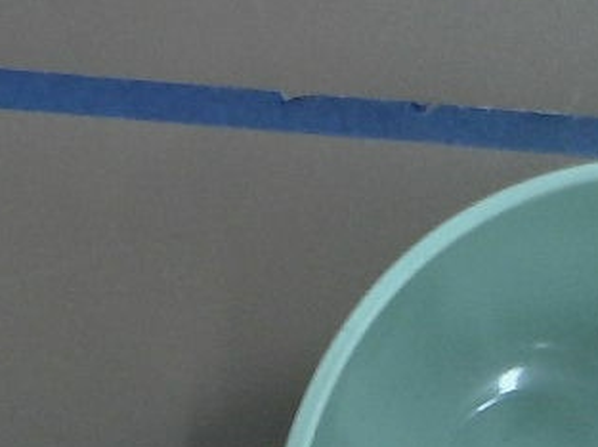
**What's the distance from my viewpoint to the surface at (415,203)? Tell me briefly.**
Roughly 0.209 m.

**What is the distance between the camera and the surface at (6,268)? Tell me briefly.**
0.192 m.

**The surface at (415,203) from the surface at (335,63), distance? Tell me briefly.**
Looks like 0.038 m.

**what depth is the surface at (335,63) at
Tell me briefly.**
0.211 m, roughly.

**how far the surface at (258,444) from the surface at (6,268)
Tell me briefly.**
Roughly 0.067 m.

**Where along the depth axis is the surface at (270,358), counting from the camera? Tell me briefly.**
Approximately 0.199 m.

